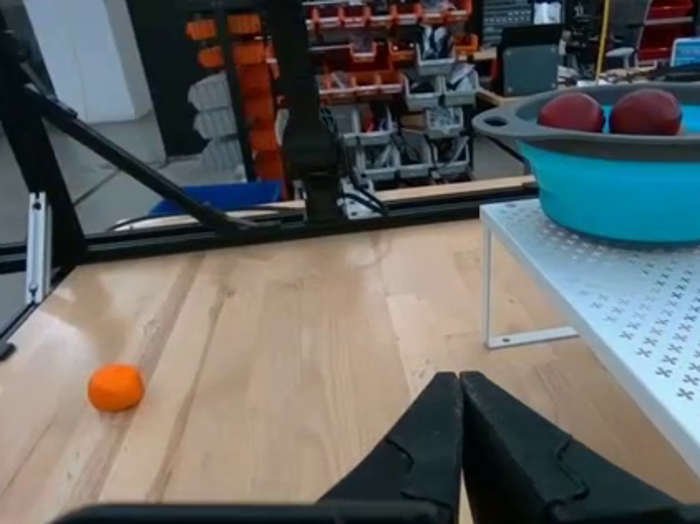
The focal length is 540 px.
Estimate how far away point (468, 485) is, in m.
0.092
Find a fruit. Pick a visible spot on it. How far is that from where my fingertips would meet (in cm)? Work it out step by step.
Where the fingertips would meet: at (454, 394), depth ≈ 10.9 cm
Fruit: at (644, 115), depth ≈ 36.6 cm
Ahead = object depth - fingertip depth = 36.6 - 10.9 = 25.7 cm
Right of the fingertips ≈ 15.5 cm
Down from the fingertips ≈ -14.7 cm
Total distance = √(ahead² + right² + down²) = √(25.7² + 15.5² + (-14.7)²) = 33.4 cm
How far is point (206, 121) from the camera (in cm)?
276.3
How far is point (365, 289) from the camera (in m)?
0.639
